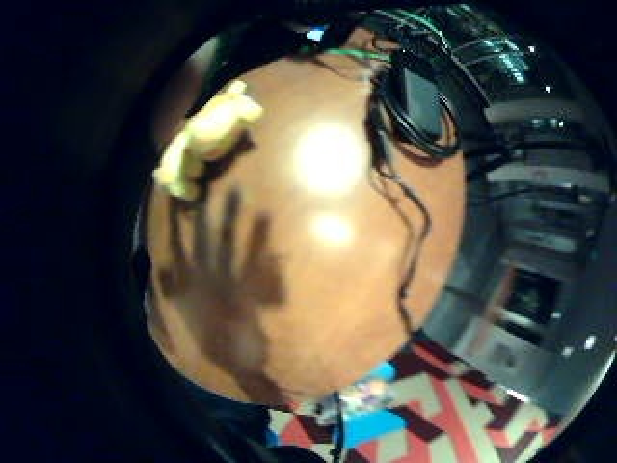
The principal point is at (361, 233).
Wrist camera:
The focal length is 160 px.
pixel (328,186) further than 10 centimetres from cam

yes

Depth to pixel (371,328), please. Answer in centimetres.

~20.1 centimetres

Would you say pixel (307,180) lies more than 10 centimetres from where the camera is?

yes

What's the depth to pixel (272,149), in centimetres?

~12.0 centimetres

